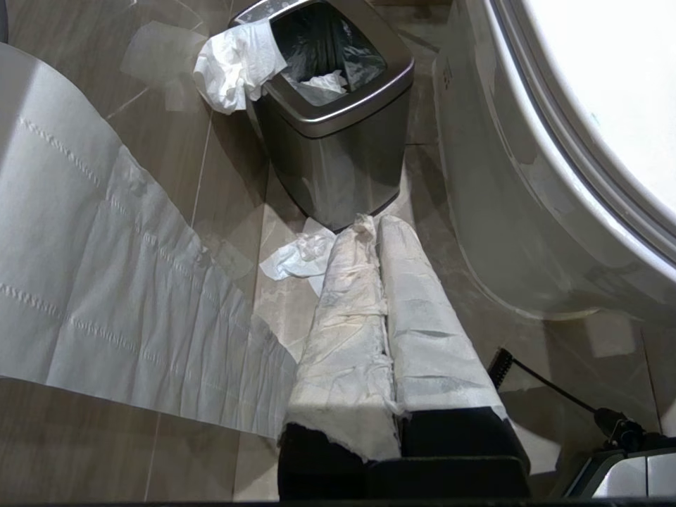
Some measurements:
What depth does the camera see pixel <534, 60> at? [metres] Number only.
0.365

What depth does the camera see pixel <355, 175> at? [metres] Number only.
0.672

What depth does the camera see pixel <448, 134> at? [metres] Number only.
0.805

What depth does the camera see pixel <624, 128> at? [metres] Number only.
0.315

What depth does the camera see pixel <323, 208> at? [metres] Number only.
0.739

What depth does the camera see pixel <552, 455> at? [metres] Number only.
0.639

